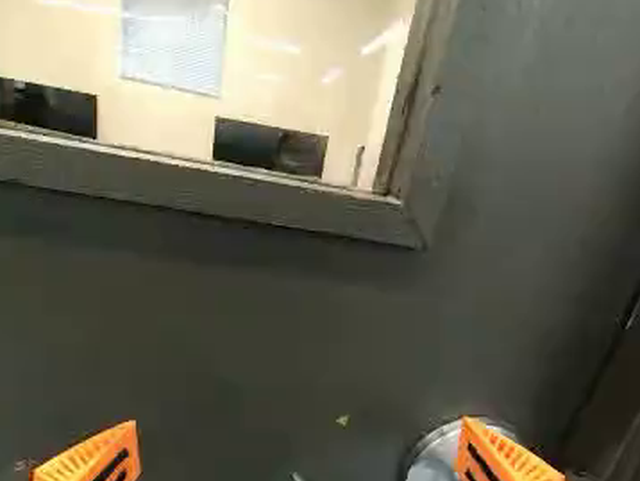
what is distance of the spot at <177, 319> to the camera I'd say 0.221m.
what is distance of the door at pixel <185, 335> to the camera I'd say 0.222m.
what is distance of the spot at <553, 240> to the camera I'd say 0.246m.
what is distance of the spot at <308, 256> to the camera I'd say 0.226m.
